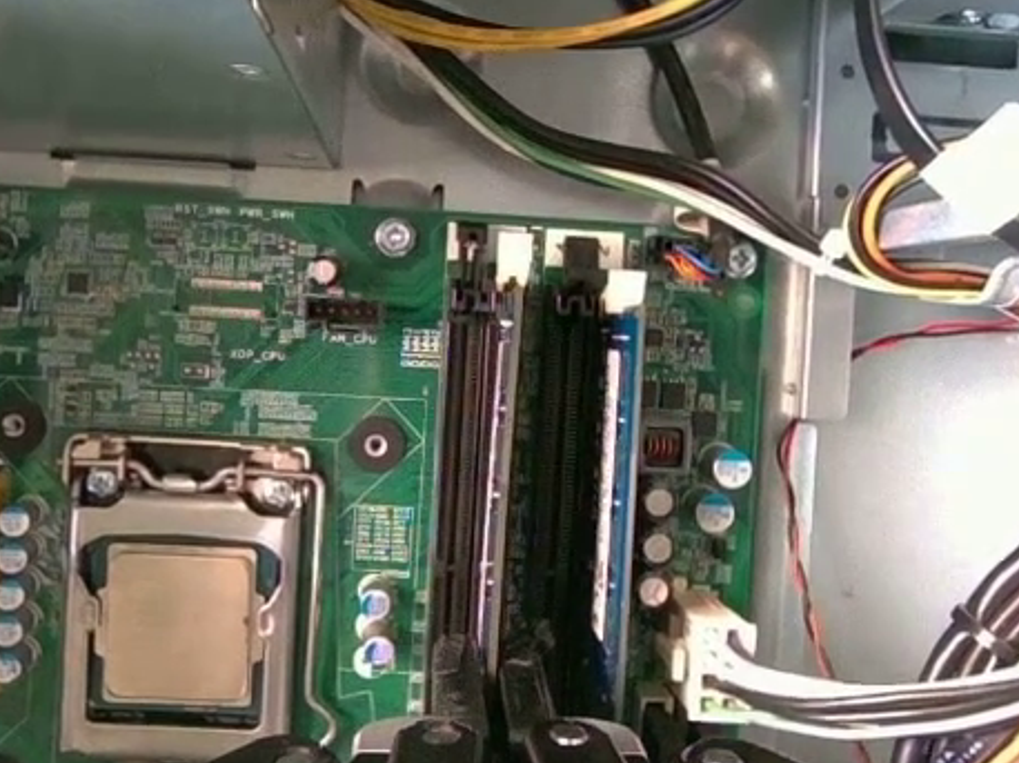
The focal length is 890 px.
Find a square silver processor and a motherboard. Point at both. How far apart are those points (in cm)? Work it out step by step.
Square silver processor: pixel (174, 639), depth ~ 17.9 cm
Motherboard: pixel (125, 483), depth ~ 18.0 cm
Offset across the image ~ 3.3 cm
Depth offset = 18.0 - 17.9 = 0.1 cm
Total distance = sqrt(offset across the image**2 + depth offset**2) = sqrt(3.3**2 + 0.1**2) = 3.3 cm
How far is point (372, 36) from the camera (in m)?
0.17
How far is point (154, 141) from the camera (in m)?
0.17
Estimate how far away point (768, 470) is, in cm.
19.4
